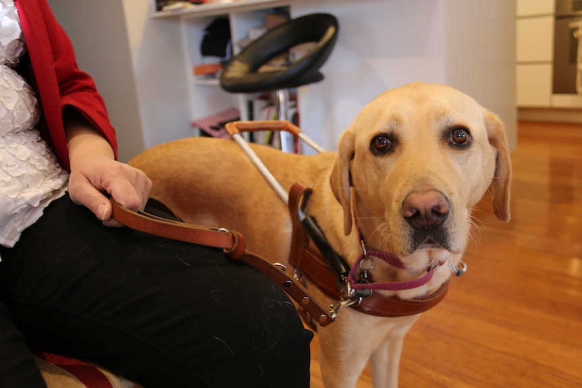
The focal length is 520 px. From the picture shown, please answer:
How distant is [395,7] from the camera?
2570 mm

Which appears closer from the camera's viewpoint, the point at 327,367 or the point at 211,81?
the point at 327,367

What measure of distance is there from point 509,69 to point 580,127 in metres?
1.83

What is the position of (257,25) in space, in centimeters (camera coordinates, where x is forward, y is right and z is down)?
(341, -22, -111)

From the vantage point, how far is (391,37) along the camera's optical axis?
2641 mm

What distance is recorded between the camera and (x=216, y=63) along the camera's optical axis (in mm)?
3771

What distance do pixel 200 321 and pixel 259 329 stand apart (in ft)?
0.28

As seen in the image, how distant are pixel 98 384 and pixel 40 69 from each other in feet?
1.87

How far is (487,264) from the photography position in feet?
7.36

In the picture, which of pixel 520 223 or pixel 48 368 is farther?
pixel 520 223

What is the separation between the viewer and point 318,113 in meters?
3.05

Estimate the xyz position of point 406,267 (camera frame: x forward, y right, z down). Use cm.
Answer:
(107, 24, 15)

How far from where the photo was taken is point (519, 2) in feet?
15.6

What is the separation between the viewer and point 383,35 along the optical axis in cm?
267

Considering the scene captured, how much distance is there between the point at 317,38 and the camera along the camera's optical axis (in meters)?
2.79

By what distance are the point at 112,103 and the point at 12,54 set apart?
113 inches

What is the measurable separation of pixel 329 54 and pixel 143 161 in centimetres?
141

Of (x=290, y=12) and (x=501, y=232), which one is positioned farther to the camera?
(x=290, y=12)

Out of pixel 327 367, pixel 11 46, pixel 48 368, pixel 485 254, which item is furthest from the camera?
pixel 485 254

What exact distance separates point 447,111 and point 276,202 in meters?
0.50

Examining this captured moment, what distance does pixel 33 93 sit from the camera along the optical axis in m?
0.98

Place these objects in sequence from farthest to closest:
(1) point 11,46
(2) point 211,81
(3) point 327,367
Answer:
(2) point 211,81 → (3) point 327,367 → (1) point 11,46

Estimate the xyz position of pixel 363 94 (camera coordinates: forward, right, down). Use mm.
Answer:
(2838, 399, -546)
